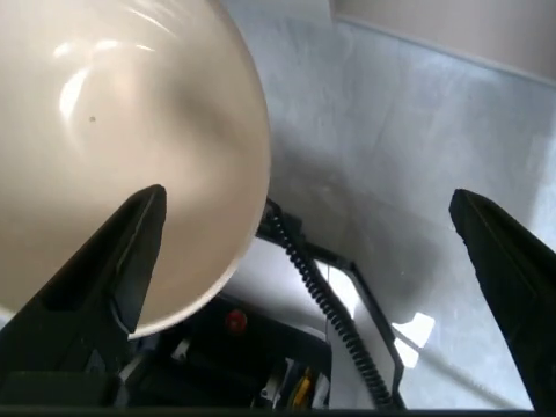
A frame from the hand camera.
- range the spot at 497,20 to the spot at 431,38 (m): 0.092
- the spot at 276,41 z distance from camera (m): 0.709
- camera-to-spot at 492,85 distance (m): 0.659
- the spot at 443,359 camera depth (m): 0.715
